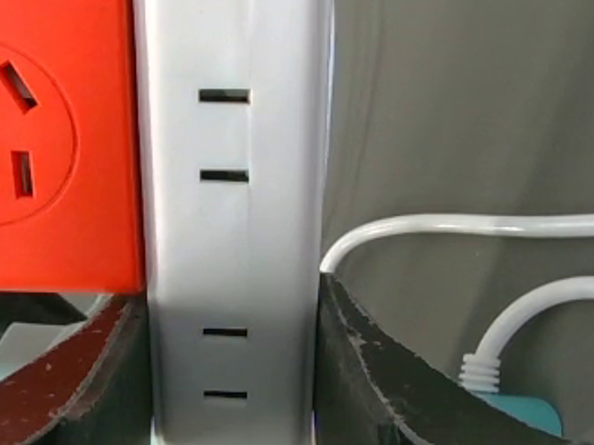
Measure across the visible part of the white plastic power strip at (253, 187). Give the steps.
Physical span: about 2.9 cm
Edges: (146, 187), (320, 187)
Apparent span = 320 - 146 = 174 px
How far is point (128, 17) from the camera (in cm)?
11.2
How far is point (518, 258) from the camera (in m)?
0.246
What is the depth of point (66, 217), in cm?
12.4
